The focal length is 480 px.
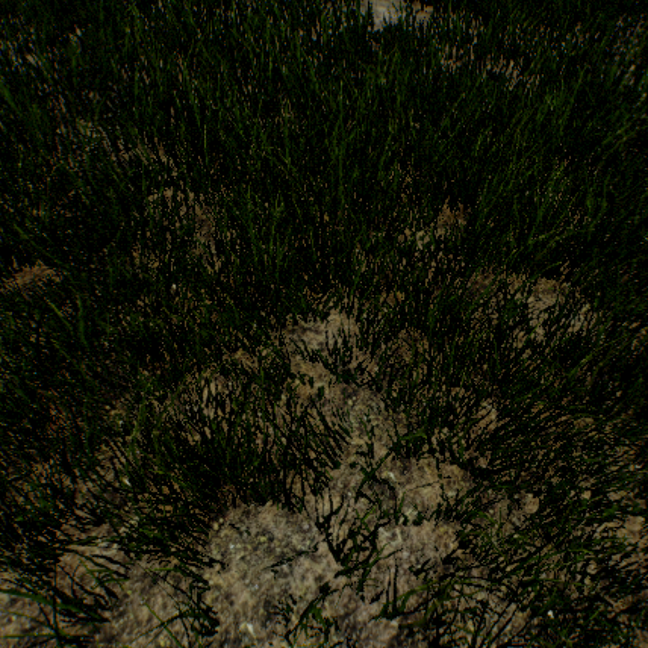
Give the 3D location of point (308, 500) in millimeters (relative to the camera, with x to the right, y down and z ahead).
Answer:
(-77, 942, 2530)

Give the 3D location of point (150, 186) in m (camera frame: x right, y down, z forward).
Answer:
(-1.36, -1.07, 4.07)

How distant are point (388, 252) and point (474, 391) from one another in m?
1.17

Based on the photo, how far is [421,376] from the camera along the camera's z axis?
299 cm

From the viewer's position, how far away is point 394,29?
5.66 meters

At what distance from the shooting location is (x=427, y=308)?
3.04 m

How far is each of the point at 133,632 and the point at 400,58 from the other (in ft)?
16.8

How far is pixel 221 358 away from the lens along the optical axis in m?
2.85

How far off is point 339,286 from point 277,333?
59cm

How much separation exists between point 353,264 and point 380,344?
2.06 ft

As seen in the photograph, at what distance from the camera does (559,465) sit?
2597mm

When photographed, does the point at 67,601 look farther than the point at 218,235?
No

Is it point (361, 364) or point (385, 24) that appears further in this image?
point (385, 24)

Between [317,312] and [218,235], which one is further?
[218,235]

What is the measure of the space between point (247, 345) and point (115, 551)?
1315mm

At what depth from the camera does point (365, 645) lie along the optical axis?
2.10 meters

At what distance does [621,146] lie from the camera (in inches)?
160

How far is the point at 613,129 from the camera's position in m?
4.33

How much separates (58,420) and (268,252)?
1.60 meters

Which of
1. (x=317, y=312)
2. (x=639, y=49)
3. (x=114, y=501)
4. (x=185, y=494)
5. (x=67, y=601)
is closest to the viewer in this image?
(x=67, y=601)

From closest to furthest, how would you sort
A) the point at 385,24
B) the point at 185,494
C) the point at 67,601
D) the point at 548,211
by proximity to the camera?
1. the point at 67,601
2. the point at 185,494
3. the point at 548,211
4. the point at 385,24

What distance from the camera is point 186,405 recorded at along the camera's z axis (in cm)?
292

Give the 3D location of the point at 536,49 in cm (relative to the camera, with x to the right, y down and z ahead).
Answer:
(223, -284, 506)
